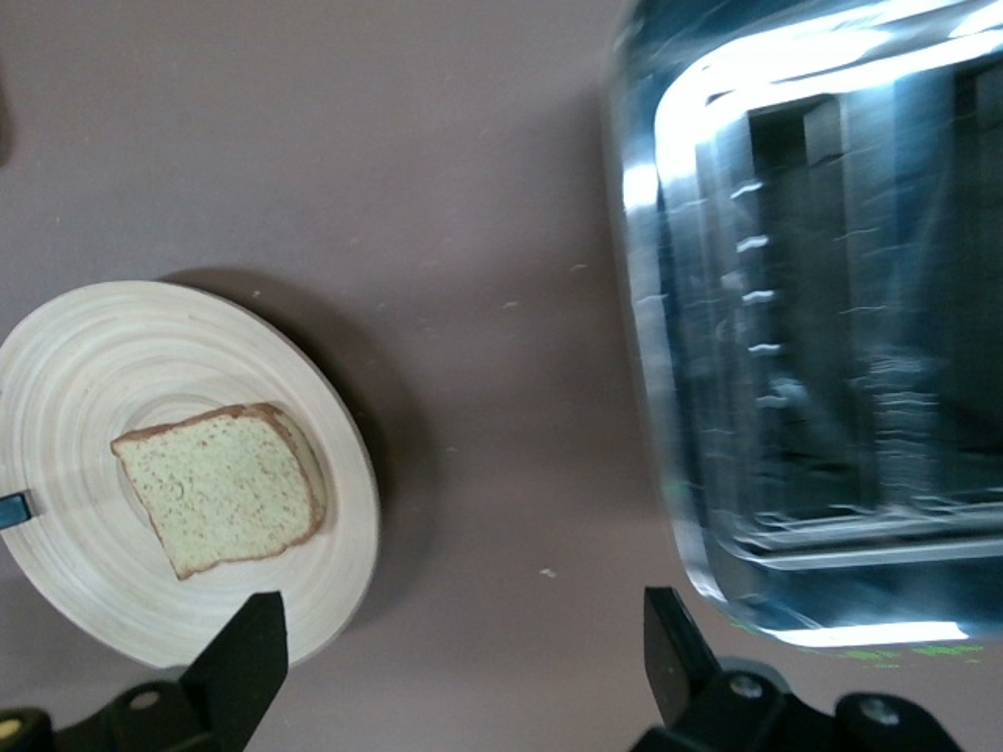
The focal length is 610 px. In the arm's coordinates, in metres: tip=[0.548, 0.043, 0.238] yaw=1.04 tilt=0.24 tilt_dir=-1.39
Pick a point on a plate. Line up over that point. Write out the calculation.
Plate: pixel (94, 347)
Going straight down, the gripper lands at: (554, 369)
Offset right in the picture ≈ -0.318 m
Offset up in the picture ≈ 0.013 m
Picture right, in the arm's axes = (cos(yaw), sin(yaw)) = (cos(1.04), sin(1.04)) = (0.506, 0.862)
Picture up, in the arm's axes = (-sin(yaw), cos(yaw)) = (-0.862, 0.506)
Move = offset right * picture right + offset up * picture up = -0.318 * (0.506, 0.862) + 0.013 * (-0.862, 0.506) = (-0.172, -0.268) m
Target = tip + move = (0.548, 0.043) + (-0.172, -0.268) = (0.376, -0.225) m
Length of the move = sqrt((-0.172)^2 + (-0.268)^2) = 0.318 m
Lined up before the move (within 0.02 m)? 0.318 >= 0.02, so no
